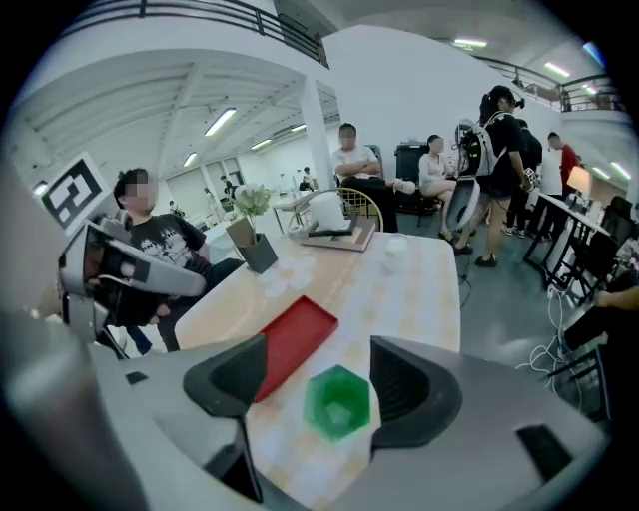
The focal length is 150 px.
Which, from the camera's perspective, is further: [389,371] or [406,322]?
[406,322]

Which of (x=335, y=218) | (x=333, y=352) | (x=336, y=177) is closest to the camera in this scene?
(x=333, y=352)

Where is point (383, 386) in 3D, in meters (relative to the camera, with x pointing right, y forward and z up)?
(0.036, 0.066, -0.072)

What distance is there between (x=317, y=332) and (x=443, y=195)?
1.957m

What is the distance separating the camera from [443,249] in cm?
35.1

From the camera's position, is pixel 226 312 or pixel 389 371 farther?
pixel 226 312

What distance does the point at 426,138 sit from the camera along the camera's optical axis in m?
1.740

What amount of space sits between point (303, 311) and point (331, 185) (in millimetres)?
2498

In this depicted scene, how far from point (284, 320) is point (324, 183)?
8.152ft

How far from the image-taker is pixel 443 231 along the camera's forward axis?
4.720 ft

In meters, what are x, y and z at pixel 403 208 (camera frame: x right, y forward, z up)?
(1.332, 2.157, 0.818)

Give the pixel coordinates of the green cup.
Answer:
(339, 405)

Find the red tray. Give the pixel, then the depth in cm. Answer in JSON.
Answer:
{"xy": [295, 339], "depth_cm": 25.1}

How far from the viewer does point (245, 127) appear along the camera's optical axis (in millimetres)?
2862

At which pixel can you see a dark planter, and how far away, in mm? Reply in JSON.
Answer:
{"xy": [259, 252], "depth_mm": 433}

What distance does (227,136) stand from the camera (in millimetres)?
2909

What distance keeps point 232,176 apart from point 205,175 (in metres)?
0.883

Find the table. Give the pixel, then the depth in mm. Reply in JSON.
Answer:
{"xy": [399, 268], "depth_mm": 337}

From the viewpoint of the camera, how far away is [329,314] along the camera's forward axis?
10.45 inches

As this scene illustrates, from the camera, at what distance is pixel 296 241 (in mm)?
572

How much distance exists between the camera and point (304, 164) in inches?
164.44
